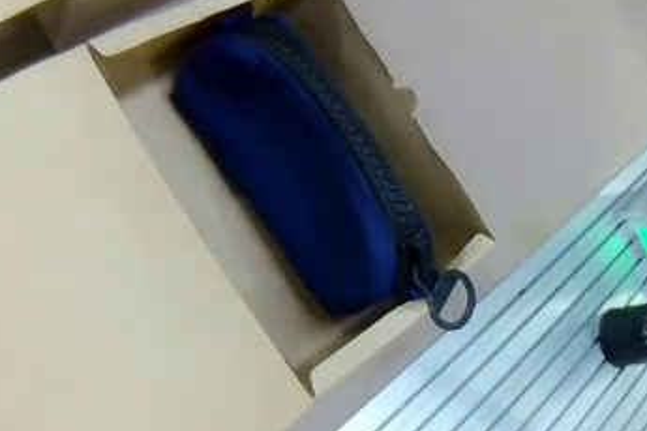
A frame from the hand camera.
Moving the navy pouch over to the box lid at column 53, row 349 requires a horizontal shift in the frame to the left.
The answer for where the navy pouch is vertically in the image relative to the box lid is up.
